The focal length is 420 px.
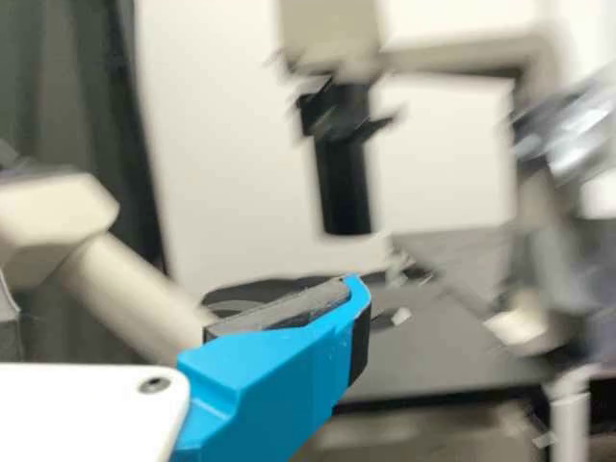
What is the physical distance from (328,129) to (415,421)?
0.21m

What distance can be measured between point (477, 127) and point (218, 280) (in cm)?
73.9

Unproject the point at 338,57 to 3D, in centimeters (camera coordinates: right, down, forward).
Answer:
(1.9, -10.9, 26.4)

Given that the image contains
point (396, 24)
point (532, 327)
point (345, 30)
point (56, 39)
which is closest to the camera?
point (345, 30)

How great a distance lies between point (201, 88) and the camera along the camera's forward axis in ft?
3.30

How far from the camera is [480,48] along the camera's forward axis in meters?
0.27

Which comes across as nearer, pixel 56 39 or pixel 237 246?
pixel 56 39

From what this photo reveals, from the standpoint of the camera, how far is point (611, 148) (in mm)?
259

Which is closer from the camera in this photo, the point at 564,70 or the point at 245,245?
the point at 564,70

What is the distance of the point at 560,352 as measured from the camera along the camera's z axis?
0.32 meters

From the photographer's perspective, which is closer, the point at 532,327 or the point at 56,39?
the point at 532,327

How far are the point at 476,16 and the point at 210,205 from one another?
2.498ft

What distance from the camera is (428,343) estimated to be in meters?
0.32

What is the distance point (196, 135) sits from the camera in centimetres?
102.5

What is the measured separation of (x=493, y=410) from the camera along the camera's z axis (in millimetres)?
297

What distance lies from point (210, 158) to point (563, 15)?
0.86 meters

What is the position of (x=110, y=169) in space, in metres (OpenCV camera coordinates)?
(-0.439, -0.137, 0.940)

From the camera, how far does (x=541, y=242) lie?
30.0cm

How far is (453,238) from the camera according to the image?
0.76m

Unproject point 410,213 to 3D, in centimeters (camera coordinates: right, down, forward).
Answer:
(25.4, -4.5, 104.3)

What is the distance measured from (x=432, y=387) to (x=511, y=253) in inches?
5.45

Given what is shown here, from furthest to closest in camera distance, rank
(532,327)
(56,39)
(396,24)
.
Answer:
(396,24), (56,39), (532,327)

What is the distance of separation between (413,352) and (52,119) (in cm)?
82.4
